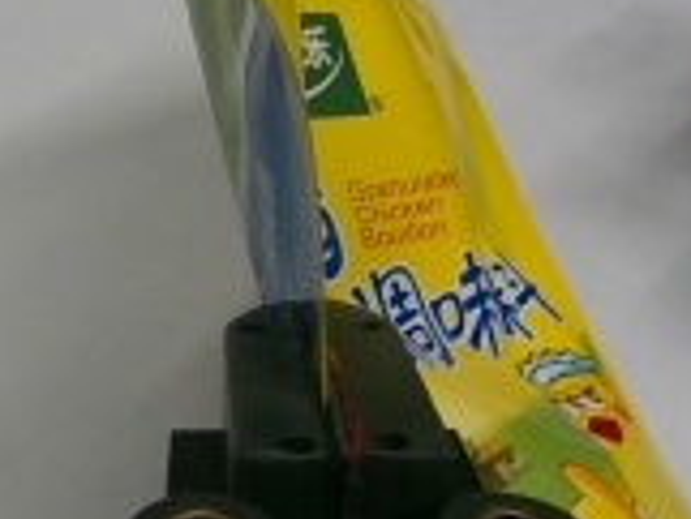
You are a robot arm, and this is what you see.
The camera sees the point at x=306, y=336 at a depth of 114 millimetres.
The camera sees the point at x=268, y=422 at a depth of 87 millimetres.
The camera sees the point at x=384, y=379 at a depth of 97 millimetres.
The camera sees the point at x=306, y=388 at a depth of 96 millimetres.
